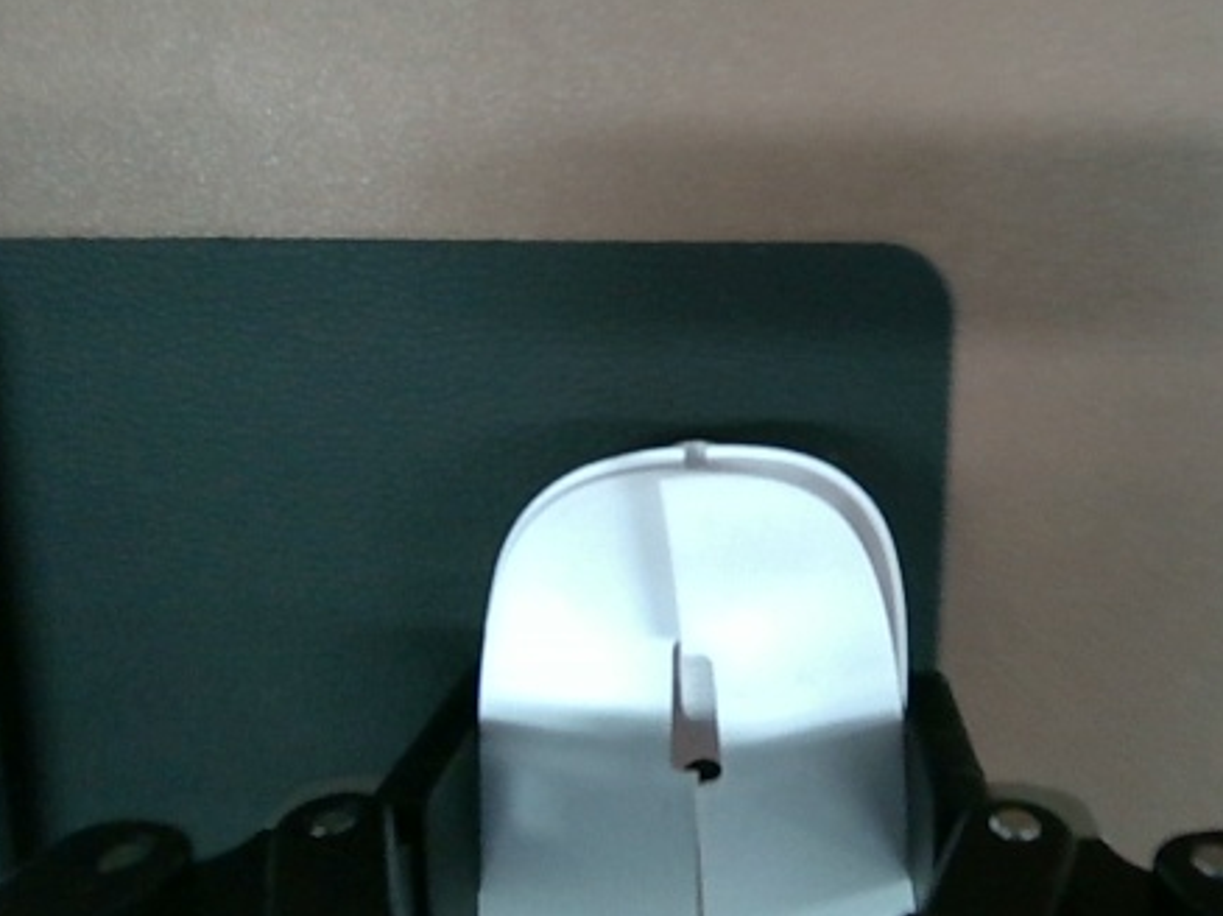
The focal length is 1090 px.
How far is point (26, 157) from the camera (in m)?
0.153
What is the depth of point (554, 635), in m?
0.134
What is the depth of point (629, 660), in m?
0.133
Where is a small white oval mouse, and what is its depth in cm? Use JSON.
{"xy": [691, 696], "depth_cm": 13.3}
